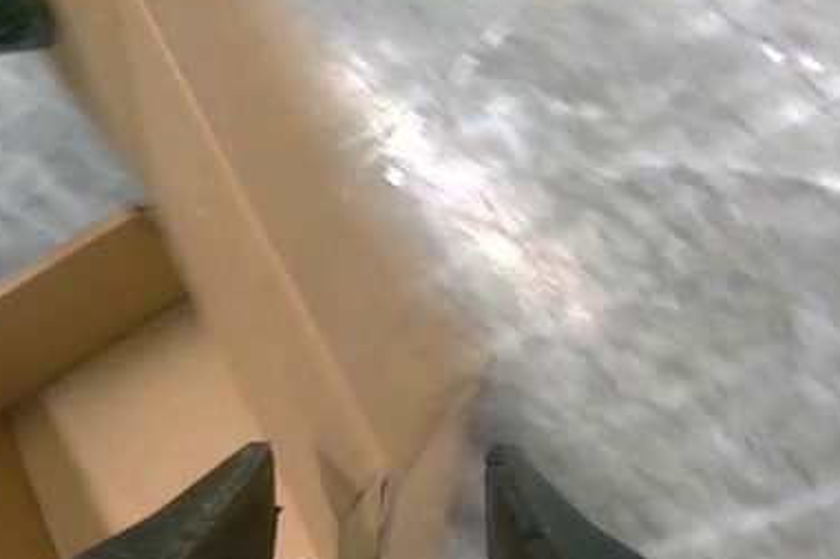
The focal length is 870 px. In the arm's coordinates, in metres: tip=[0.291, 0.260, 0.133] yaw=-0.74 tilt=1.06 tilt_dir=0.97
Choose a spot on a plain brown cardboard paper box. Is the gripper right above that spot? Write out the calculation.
Plain brown cardboard paper box: pixel (138, 69)
Spot straight below the gripper: (491, 483)
Gap right in the picture ≈ -0.051 m
Gap up in the picture ≈ 0.081 m
Picture right, in the arm's axes = (cos(yaw), sin(yaw)) = (cos(-0.74), sin(-0.74)) = (0.738, -0.674)
Picture up, in the arm's axes = (-sin(yaw), cos(yaw)) = (0.674, 0.738)
Move = gap right × picture right + gap up × picture up = -0.051 × (0.738, -0.674) + 0.081 × (0.674, 0.738) = (0.017, 0.094) m
New position = tip + move = (0.291, 0.260) + (0.017, 0.094) = (0.308, 0.354) m
Distance to move = √(0.017² + 0.094²) = 0.096 m
Lined up (within 0.02 m)? 0.096 ≥ 0.02, so no
